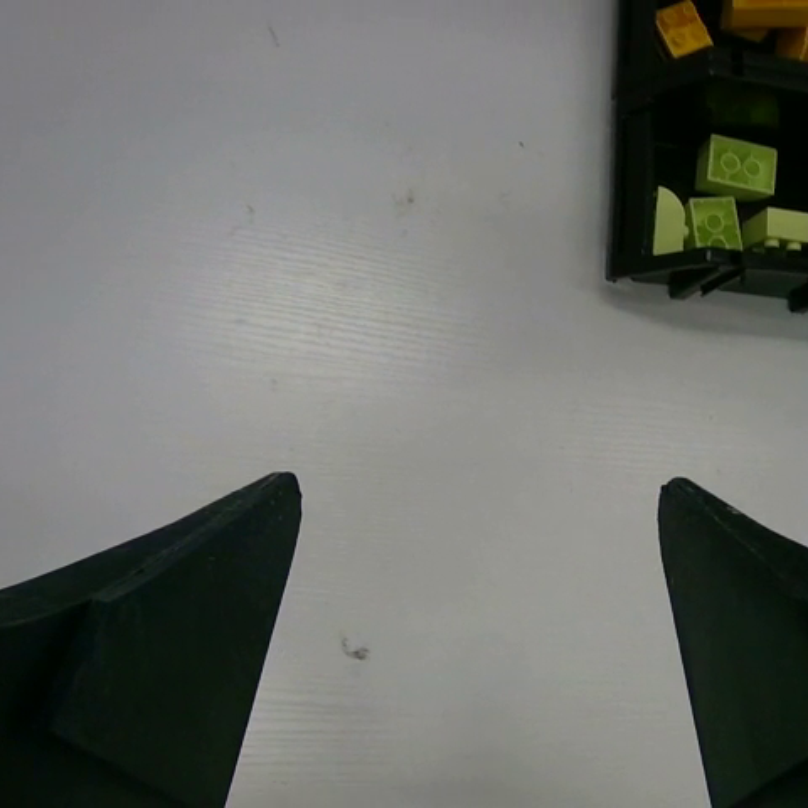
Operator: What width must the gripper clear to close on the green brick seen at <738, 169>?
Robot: 0.038 m
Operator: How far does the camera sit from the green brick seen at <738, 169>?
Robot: 0.428 m
